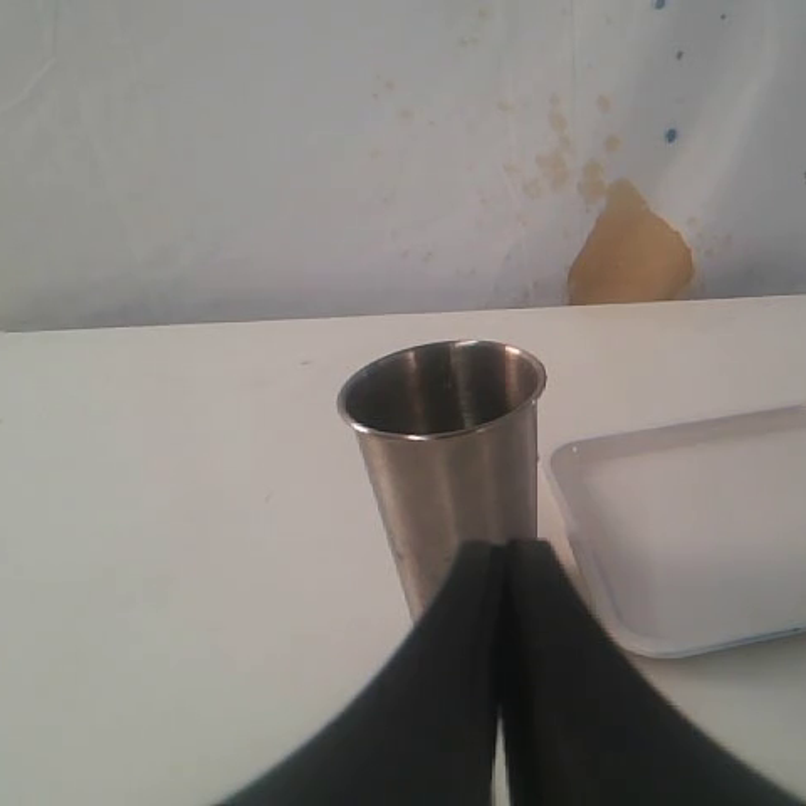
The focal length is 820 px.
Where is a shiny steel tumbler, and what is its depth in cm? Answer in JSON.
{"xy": [442, 454], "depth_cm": 30.3}
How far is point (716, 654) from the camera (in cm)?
34.9
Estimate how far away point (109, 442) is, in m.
0.547
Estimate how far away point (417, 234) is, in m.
0.717
